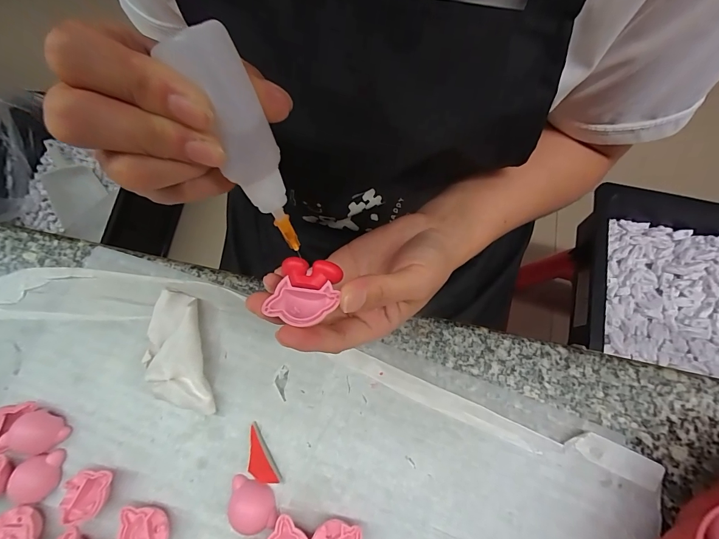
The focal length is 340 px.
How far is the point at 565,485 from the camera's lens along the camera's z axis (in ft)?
0.714

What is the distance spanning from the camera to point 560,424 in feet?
0.751

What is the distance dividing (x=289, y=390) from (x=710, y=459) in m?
0.276

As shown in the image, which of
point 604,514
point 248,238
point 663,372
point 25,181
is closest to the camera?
point 604,514

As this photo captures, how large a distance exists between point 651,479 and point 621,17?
0.874 feet

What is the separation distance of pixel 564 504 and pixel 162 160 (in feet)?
0.940

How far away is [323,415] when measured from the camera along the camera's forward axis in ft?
0.758

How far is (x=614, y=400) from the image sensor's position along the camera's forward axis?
233 millimetres

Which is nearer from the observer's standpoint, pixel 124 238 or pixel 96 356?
pixel 96 356

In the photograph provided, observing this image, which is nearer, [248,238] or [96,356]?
[96,356]

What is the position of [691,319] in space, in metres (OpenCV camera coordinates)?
(0.429, 0.065, 0.445)

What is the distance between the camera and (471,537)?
8.28 inches

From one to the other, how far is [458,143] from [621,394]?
0.661 ft

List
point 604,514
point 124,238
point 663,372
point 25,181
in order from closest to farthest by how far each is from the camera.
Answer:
point 604,514
point 663,372
point 124,238
point 25,181

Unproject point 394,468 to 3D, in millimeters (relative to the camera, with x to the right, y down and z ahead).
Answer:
(23, 129, 223)

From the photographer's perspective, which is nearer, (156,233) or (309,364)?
(309,364)

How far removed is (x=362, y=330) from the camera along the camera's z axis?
19.6 cm

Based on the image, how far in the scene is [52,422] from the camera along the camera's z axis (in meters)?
0.232

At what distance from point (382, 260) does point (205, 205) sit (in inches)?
40.76

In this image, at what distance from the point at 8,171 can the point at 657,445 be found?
4.838 feet

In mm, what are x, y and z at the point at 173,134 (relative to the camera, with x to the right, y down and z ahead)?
(-61, -45, 111)

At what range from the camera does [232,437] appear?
231 millimetres

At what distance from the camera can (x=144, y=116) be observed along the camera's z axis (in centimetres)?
10.8
